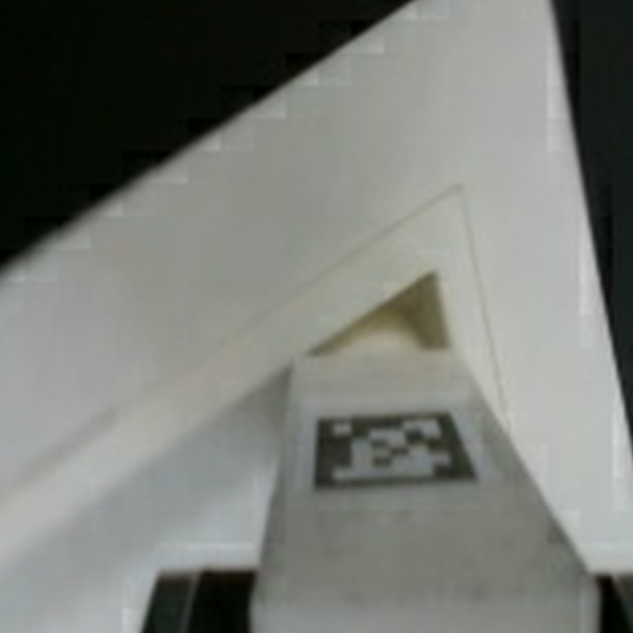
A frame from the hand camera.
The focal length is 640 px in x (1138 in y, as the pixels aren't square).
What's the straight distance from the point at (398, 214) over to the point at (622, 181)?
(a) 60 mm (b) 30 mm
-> a
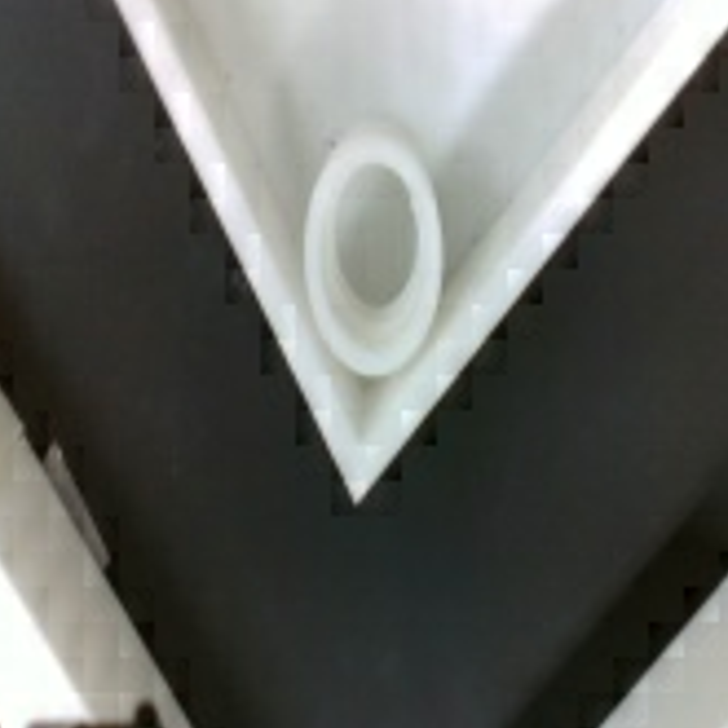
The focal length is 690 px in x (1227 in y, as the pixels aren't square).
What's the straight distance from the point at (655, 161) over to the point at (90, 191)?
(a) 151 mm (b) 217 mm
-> a
